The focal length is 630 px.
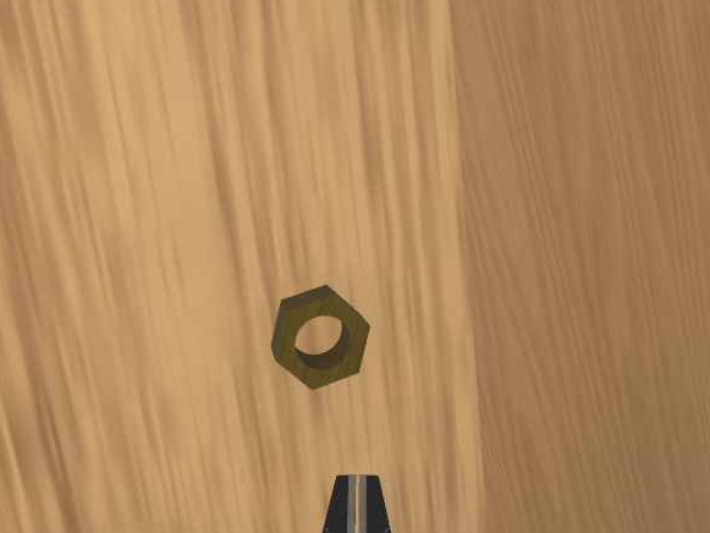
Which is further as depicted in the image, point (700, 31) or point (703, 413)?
point (703, 413)

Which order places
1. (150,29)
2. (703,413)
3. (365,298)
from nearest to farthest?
(150,29) < (365,298) < (703,413)

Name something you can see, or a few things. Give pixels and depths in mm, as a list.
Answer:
- nut (330, 360): 192 mm

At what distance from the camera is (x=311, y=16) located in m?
0.178

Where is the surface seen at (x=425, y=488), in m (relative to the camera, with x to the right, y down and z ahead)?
(0.025, 0.077, 0.218)

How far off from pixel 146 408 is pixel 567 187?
0.498ft

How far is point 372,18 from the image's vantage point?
18.1 centimetres

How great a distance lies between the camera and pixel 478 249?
0.205 m

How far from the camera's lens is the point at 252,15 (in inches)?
6.85

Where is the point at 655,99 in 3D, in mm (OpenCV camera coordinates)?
(101, -56, 209)

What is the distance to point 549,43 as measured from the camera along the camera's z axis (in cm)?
19.6

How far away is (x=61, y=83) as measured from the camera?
167 mm

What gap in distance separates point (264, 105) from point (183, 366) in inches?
3.18

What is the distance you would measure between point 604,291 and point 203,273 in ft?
0.449

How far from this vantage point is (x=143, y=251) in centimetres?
18.0

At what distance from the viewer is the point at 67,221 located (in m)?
0.174
